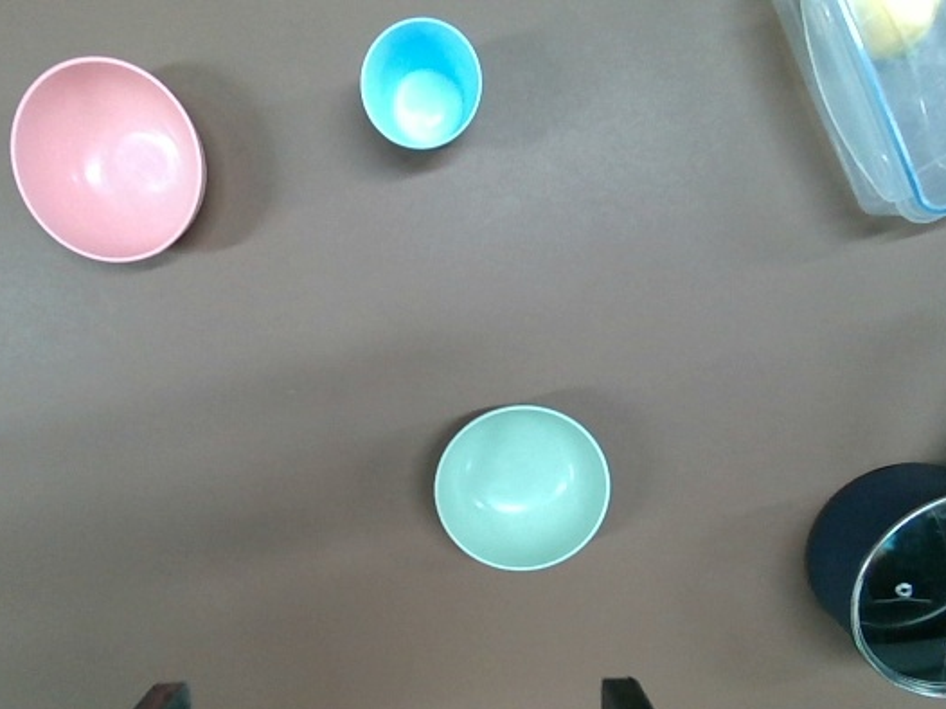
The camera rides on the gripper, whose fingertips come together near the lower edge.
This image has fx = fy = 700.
Question: The green bowl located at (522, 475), left of the hand or right of it? Tell me briefly.
Answer: The green bowl lies to the gripper's right.

